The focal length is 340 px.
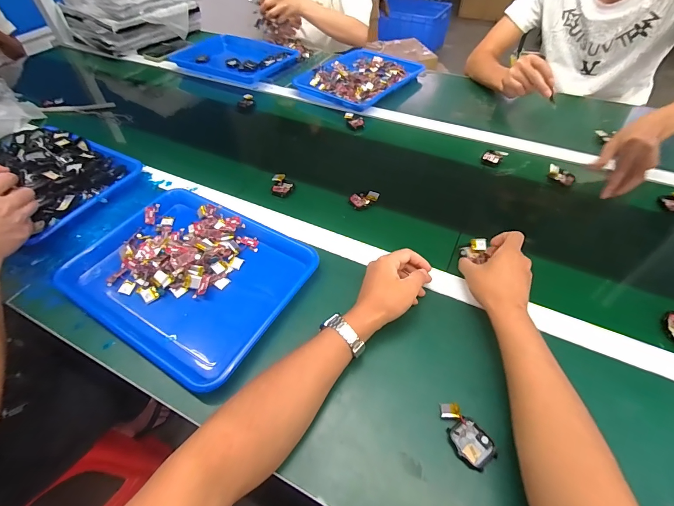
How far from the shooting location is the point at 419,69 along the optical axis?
0.94 meters

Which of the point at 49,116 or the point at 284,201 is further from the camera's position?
the point at 49,116

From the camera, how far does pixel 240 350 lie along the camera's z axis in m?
0.42

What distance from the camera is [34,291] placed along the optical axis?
1.671 ft

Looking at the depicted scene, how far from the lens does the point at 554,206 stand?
104.1 centimetres

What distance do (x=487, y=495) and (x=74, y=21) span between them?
62.21 inches

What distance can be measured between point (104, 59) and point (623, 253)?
5.575 feet

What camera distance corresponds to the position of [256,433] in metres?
0.33

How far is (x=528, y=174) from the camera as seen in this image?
814 mm

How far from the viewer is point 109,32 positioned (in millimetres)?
1002

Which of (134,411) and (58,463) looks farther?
(134,411)

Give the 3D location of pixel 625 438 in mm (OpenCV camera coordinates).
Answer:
(320, 205, 375)

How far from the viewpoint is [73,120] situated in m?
0.98

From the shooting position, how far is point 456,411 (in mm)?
382

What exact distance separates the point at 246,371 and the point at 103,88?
1444 millimetres

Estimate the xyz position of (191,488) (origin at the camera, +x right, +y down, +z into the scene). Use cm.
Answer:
(-12.3, 19.9, 28.6)

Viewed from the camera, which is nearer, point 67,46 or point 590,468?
point 590,468

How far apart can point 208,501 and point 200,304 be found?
0.833 feet

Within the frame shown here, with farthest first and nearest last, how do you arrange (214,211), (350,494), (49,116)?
(49,116)
(214,211)
(350,494)

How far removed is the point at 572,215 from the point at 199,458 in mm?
1124

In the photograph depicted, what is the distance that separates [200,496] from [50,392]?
1.499 ft

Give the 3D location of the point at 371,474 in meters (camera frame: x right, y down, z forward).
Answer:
(0.037, 0.234, 0.358)

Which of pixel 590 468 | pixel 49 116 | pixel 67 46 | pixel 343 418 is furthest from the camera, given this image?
pixel 67 46
